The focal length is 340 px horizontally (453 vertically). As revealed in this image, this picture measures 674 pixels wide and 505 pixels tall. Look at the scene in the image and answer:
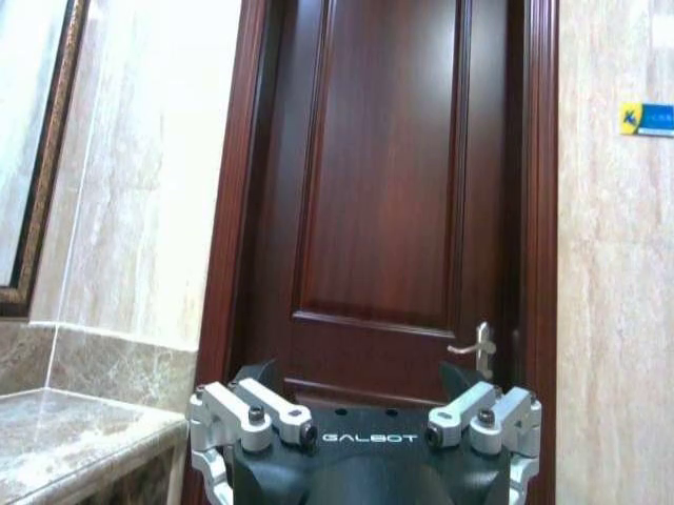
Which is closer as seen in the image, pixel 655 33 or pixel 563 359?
pixel 563 359

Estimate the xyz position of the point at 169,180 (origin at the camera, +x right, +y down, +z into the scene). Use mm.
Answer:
(-455, -153, 904)

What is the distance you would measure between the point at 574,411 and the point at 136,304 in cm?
107.2

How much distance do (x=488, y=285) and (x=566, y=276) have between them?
0.583 feet

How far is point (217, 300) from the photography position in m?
0.84

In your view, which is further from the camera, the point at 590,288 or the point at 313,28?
the point at 313,28

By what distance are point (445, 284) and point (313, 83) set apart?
58.1 cm

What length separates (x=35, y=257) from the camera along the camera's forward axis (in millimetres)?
793

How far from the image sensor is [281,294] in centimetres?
93.3

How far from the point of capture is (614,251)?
0.82 metres

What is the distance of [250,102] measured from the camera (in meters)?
0.90

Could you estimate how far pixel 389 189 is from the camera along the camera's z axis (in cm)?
96.6

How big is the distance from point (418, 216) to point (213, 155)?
1.867 ft

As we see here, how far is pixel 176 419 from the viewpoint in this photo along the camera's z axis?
0.79 m

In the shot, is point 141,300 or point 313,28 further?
point 313,28

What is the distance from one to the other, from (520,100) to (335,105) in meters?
0.51

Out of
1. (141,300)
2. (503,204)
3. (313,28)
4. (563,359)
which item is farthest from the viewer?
(313,28)

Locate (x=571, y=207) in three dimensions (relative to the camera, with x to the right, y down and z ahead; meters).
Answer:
(0.569, -0.092, 0.841)

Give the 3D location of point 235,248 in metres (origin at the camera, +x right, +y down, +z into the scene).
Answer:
(-0.262, -0.016, 0.852)

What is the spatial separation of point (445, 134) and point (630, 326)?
57.2 cm

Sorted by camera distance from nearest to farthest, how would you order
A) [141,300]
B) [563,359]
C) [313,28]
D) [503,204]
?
1. [563,359]
2. [141,300]
3. [503,204]
4. [313,28]

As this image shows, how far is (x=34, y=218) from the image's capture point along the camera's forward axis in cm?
79.6

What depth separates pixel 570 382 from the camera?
78.8 centimetres
